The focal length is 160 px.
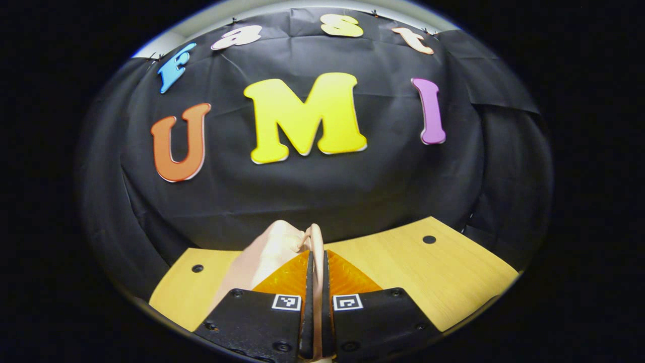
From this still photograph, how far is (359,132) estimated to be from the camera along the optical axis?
0.437 meters

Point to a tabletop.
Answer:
[197, 267]

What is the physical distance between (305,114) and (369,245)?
0.507 metres

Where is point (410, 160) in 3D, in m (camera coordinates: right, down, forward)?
(0.301, -0.089, 0.480)

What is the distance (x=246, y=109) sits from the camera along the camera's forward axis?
0.381 metres

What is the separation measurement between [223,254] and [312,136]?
0.552m

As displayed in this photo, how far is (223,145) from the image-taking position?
396 mm

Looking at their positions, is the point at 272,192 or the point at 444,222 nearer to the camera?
the point at 272,192

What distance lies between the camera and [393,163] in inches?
18.62

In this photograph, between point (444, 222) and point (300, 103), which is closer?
point (300, 103)

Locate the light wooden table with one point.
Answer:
[438,275]

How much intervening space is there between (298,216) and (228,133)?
35.2 centimetres

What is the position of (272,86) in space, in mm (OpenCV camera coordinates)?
(-146, -323, 372)

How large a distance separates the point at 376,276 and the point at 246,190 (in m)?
0.460

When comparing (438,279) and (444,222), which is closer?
(438,279)

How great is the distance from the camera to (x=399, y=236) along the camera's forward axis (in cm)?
50.4

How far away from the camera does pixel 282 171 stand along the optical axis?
0.433 meters

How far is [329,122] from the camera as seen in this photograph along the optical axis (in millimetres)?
420

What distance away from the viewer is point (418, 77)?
41.0 centimetres
